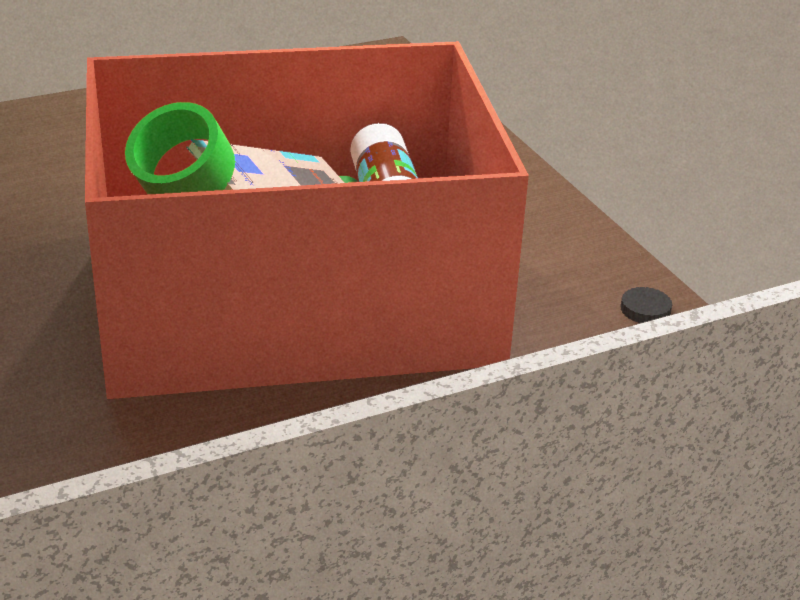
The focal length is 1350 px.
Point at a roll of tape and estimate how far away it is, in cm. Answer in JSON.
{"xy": [170, 133], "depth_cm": 132.3}
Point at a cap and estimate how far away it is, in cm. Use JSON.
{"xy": [645, 304], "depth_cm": 144.9}
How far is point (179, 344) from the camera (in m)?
1.283
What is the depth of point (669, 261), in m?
3.264
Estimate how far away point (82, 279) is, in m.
1.471
